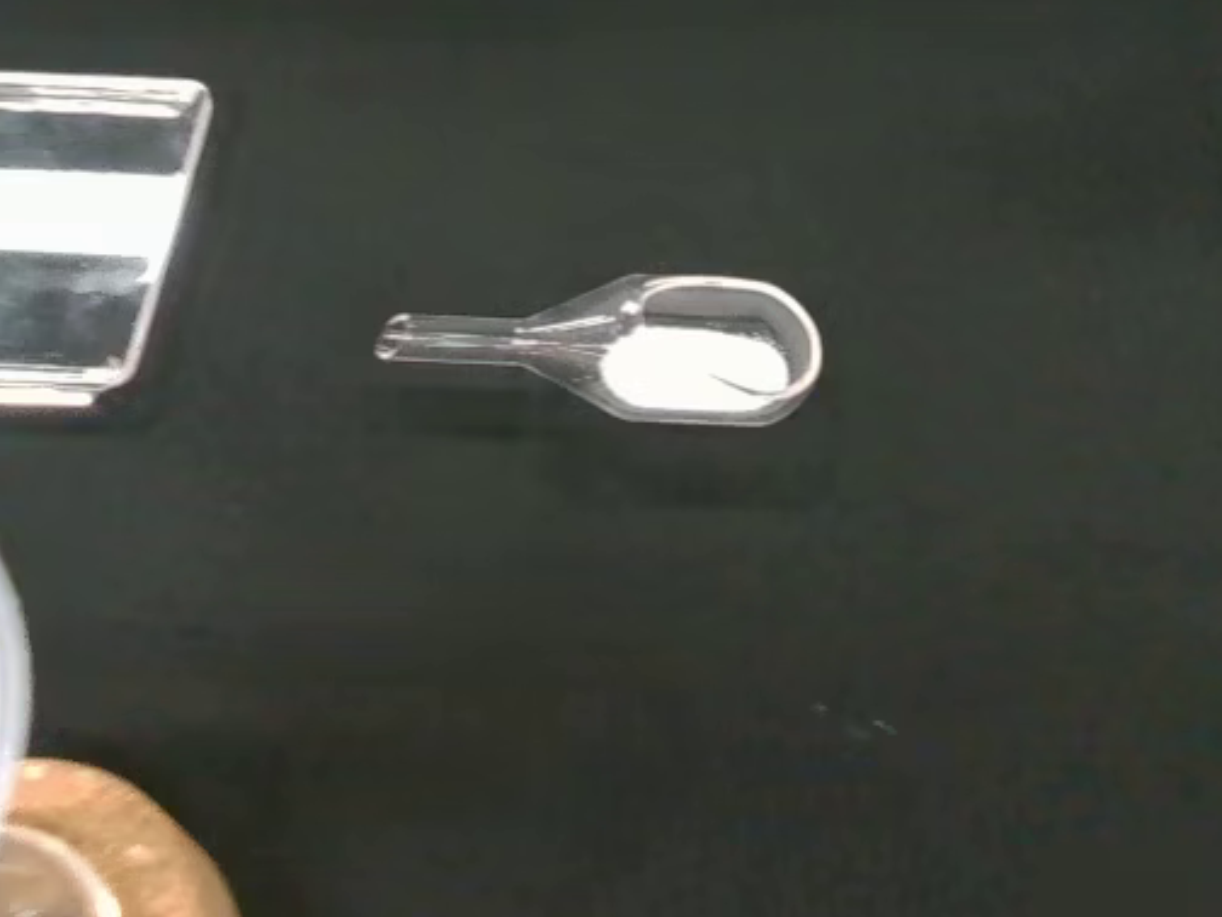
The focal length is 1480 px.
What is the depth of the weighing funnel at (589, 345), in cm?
36.2
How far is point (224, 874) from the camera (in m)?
0.303
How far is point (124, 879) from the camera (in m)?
0.273
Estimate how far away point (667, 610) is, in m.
0.336
